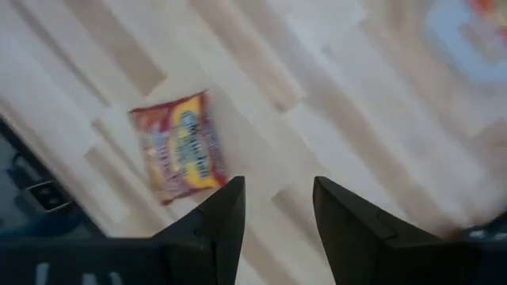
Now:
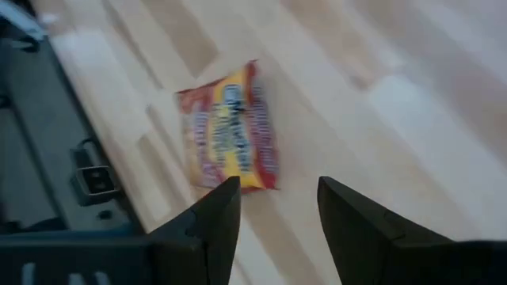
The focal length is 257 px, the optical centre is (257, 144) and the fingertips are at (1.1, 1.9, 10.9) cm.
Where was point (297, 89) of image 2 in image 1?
[236, 110]
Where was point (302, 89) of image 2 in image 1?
[240, 111]
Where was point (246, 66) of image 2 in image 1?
[200, 97]
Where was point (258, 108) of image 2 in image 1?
[208, 127]
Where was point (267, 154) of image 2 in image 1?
[218, 162]
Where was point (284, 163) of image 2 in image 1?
[229, 165]
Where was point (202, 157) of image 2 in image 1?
[166, 169]
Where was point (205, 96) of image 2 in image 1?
[163, 120]
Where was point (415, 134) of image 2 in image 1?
[316, 144]
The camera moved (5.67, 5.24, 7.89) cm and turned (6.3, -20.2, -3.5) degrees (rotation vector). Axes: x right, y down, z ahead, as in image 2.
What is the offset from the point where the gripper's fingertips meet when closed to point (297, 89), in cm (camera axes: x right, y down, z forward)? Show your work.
Same point in image 1: (236, 110)
Lens distortion: small
Without the rotation = (236, 110) rotated by (-6.3, 20.2, 3.5) degrees = (330, 140)
Disparity in y = 140 - 89 = 51 px
Pixels from centre = 140 - 144 = -4 px
Depth = (focal length * move down - pixels from centre * move ahead) / disparity = (257 * 5.24 - (-4) * 7.89) / 51 = (1346.68 - (-31.56)) / 51 = 1378.24 / 51 = 27.0 cm
Right of the camera = (x - centre x) * depth / focal length = (297 - 257) * 27.0 / 257 = 4.2 cm
Down from the camera = (y - centre y) * depth / focal length = (89 - 144) * 27.0 / 257 = -5.8 cm
From the fingertips = (right, down, depth) - fingertips = (4.2, -5.8, 27.0) - (1.1, 1.9, 10.9) = (3.1, -7.7, 16.1) cm
Between the fingers? no
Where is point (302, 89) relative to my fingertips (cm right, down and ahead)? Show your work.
Same point in image 1: (240, 111)
Lens distortion: small
Without the rotation = (240, 111) rotated by (-6.3, 20.2, 3.5) degrees = (334, 141)
Disparity in y = 141 - 89 = 52 px
Pixels from centre = 141 - 144 = -3 px
Depth = (focal length * move down - pixels from centre * move ahead) / disparity = (257 * 5.24 - (-3) * 7.89) / 52 = (1346.68 - (-23.67)) / 52 = 1370.35 / 52 = 26.4 cm
Right of the camera = (x - centre x) * depth / focal length = (302 - 257) * 26.4 / 257 = 4.6 cm
Down from the camera = (y - centre y) * depth / focal length = (89 - 144) * 26.4 / 257 = -5.6 cm
From the fingertips = (right, down, depth) - fingertips = (4.6, -5.6, 26.4) - (1.1, 1.9, 10.9) = (3.5, -7.5, 15.5) cm
Between the fingers? no
